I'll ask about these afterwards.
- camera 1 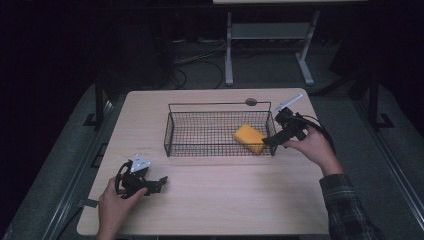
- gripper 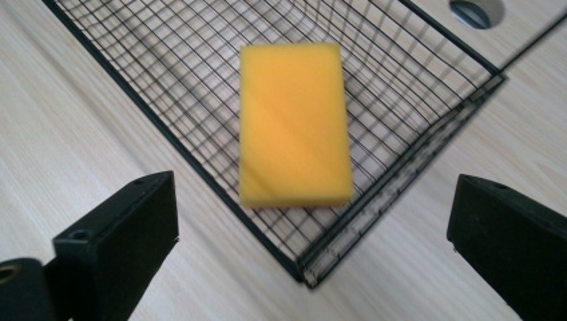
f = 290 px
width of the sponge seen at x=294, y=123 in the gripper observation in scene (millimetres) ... 67
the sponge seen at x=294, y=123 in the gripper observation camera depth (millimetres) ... 184
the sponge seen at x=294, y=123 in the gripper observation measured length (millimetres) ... 109
